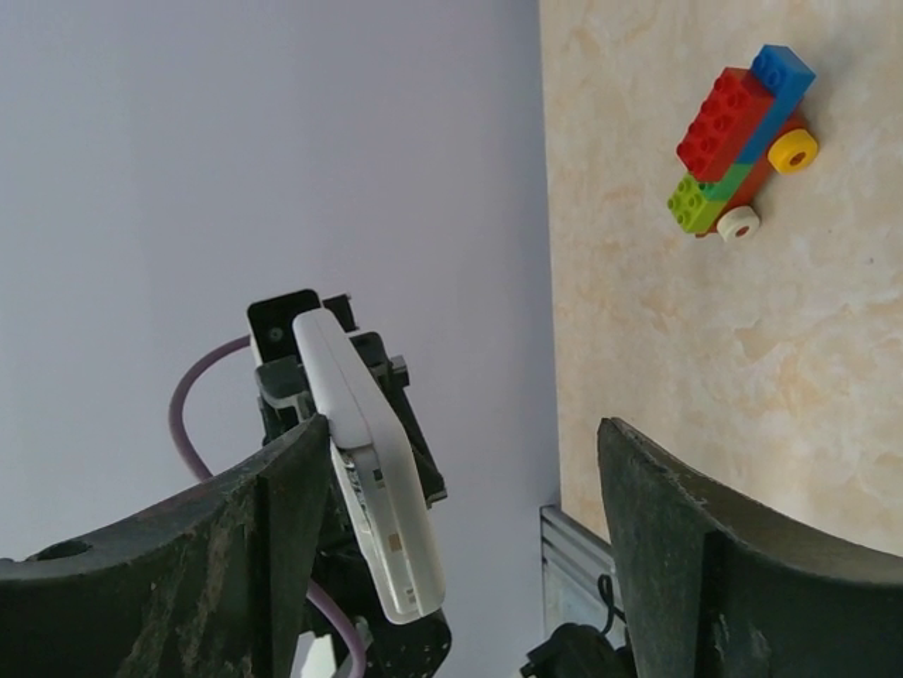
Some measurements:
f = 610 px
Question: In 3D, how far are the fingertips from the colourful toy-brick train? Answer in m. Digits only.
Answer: 0.325

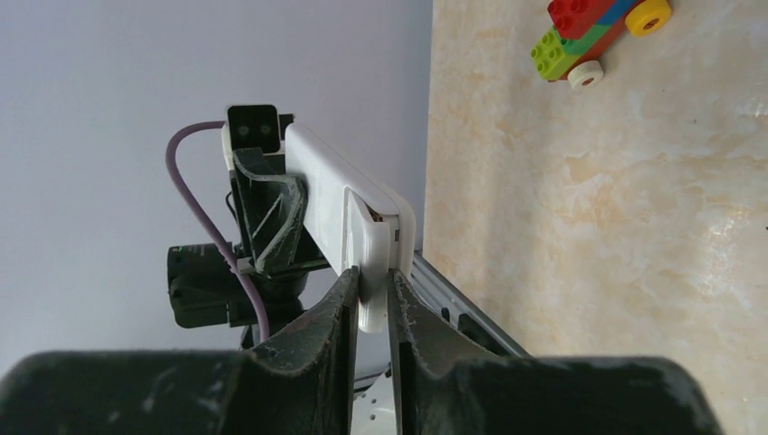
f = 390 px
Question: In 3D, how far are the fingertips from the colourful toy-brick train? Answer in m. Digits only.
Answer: 0.273

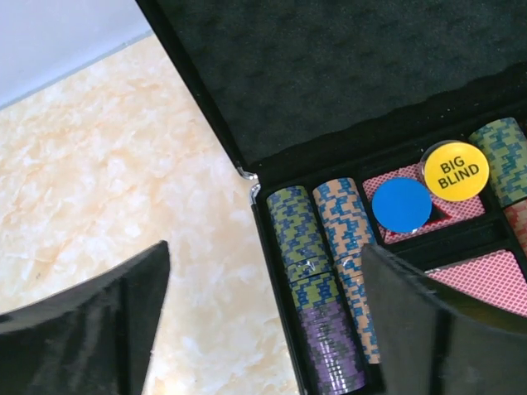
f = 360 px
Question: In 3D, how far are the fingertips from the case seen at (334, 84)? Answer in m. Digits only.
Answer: 0.192

